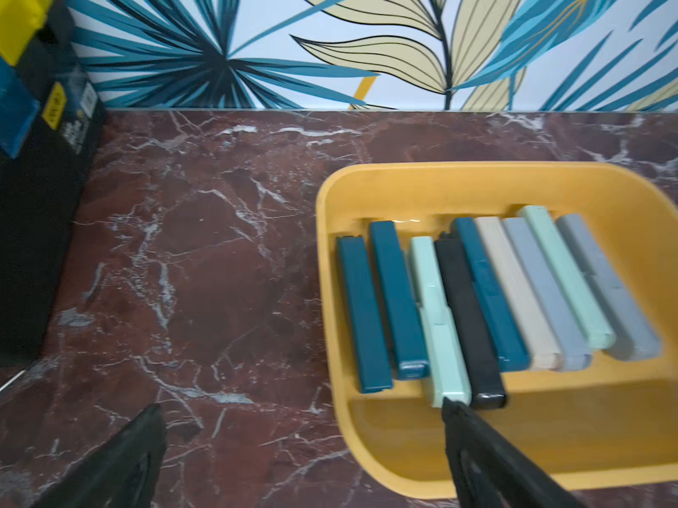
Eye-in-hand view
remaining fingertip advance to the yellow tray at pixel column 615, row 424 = 9.7 cm
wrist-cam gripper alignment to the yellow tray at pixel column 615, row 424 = Right 27.4 cm, then down 15.1 cm
